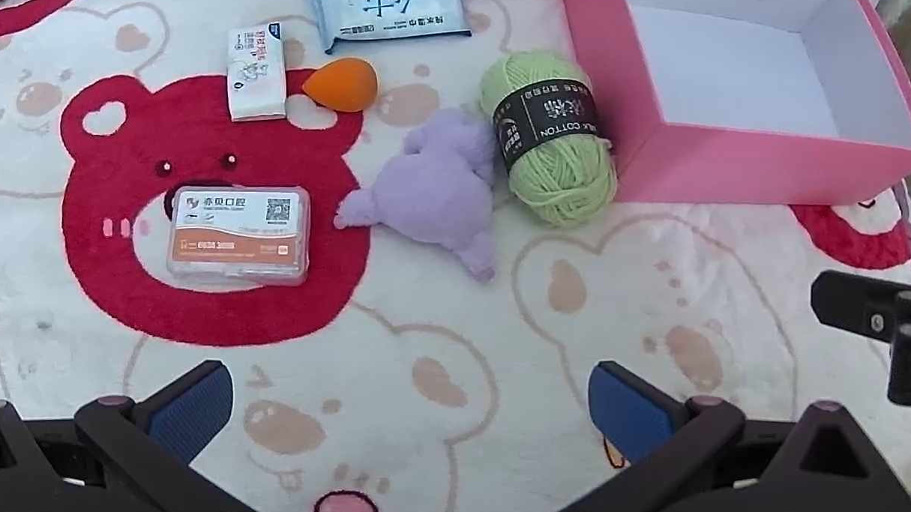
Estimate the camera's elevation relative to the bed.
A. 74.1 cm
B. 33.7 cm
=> B
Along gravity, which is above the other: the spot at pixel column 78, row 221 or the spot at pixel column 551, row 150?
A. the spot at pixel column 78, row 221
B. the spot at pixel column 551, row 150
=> B
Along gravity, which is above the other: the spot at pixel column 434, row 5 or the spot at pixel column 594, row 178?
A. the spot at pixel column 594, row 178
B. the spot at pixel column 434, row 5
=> A
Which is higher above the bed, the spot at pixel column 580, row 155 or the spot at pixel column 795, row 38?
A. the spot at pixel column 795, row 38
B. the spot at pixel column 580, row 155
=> B
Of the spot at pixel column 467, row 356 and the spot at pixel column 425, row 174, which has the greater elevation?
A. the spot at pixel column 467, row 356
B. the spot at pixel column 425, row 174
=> B
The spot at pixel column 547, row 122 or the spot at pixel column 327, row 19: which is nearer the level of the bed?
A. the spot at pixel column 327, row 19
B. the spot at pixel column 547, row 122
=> A
